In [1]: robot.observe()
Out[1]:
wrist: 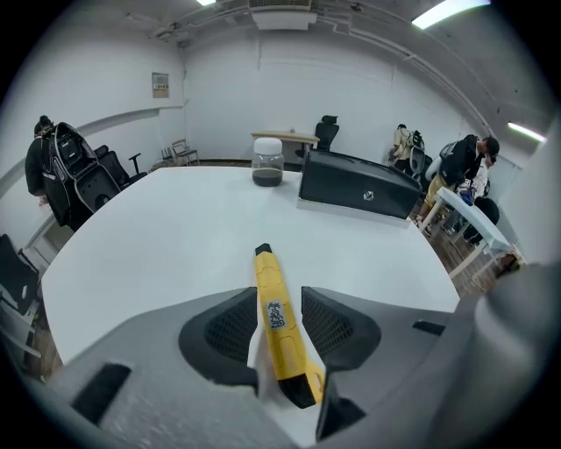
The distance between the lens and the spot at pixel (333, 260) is 174 mm.
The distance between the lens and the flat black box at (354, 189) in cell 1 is 225 mm.
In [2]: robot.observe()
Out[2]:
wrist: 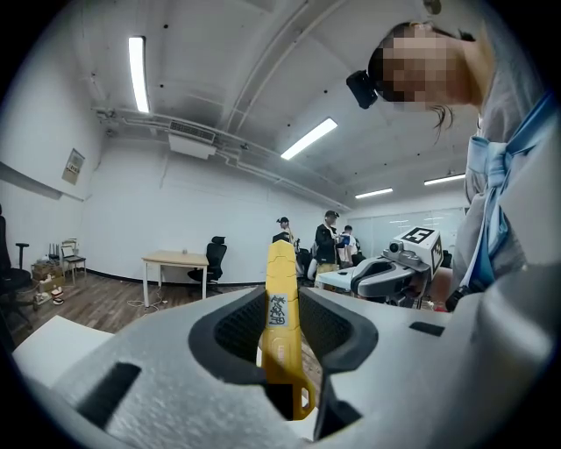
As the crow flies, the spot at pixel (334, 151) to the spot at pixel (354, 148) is 549 mm.
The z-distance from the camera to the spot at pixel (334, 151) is 3246 mm.
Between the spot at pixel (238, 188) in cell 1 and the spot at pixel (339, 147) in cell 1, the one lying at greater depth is the spot at pixel (339, 147) in cell 1.
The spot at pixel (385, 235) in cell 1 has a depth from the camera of 217 mm.
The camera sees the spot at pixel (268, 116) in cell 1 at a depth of 2245 mm.
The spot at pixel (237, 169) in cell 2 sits 3220 mm from the camera.
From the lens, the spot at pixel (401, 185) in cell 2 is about 3713 mm away.
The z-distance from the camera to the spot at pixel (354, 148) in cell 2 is 2990 mm.
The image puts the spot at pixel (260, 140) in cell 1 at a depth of 267 mm.
